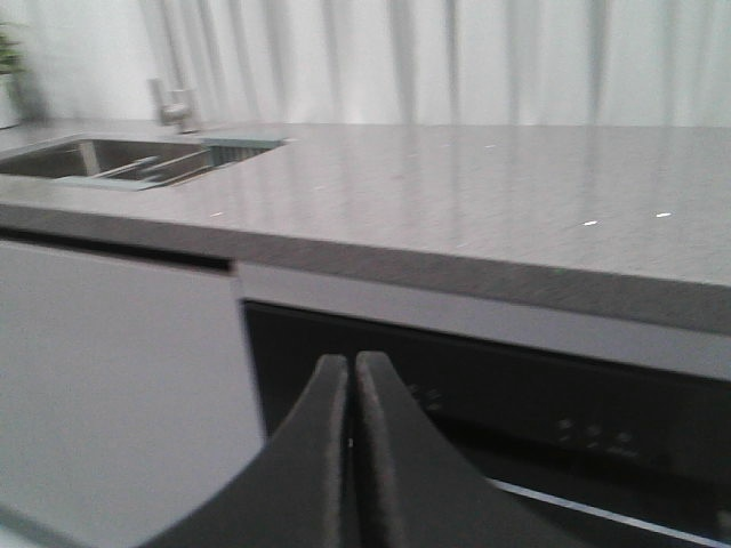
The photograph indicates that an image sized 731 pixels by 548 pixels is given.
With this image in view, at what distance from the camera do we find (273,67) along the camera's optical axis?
4.215ft

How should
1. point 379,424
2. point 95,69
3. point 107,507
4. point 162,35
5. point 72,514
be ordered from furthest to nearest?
point 95,69
point 162,35
point 72,514
point 107,507
point 379,424

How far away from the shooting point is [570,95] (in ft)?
3.389

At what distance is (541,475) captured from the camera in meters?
0.576

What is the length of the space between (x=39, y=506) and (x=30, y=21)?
124.9cm

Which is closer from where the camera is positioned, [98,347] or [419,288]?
[419,288]

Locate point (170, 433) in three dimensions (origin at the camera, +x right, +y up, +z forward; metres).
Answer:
(-0.276, -0.284, 0.863)

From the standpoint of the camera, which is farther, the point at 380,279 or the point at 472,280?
the point at 380,279

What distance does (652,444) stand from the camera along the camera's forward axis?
20.12 inches

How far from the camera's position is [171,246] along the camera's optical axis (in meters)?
0.717

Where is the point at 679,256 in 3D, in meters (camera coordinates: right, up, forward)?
(0.272, -0.008, 0.471)

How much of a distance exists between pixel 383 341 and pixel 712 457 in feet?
1.034

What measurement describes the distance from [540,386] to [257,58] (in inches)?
40.05

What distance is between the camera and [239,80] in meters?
1.339

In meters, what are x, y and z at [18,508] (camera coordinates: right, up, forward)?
(-0.732, -0.577, 1.244)

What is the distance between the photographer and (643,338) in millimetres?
488

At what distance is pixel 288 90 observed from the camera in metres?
1.294

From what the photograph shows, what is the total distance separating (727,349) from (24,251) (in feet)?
2.927

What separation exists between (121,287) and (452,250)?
1.597ft

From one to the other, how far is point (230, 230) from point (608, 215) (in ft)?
1.343

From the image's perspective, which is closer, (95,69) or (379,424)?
(379,424)

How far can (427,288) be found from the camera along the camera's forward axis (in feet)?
1.862

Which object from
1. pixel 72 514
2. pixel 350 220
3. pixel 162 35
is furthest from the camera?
pixel 162 35
